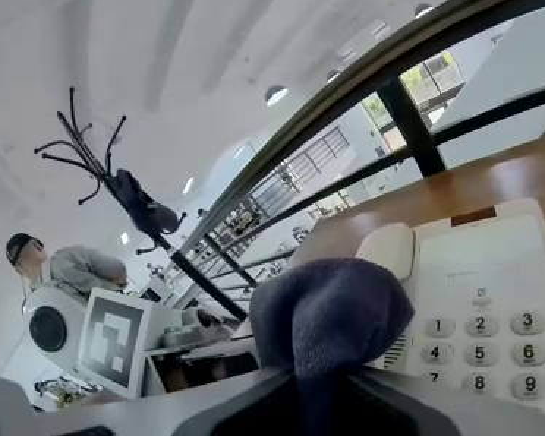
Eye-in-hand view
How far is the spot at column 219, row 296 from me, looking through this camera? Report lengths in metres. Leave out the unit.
0.894
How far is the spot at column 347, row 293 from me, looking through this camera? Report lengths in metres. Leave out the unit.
0.095
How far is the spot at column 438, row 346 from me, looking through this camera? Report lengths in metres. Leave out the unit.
0.099
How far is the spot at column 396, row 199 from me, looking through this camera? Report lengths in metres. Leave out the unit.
0.431
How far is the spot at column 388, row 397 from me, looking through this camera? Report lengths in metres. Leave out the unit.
0.053
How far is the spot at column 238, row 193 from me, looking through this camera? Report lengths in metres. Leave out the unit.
0.996
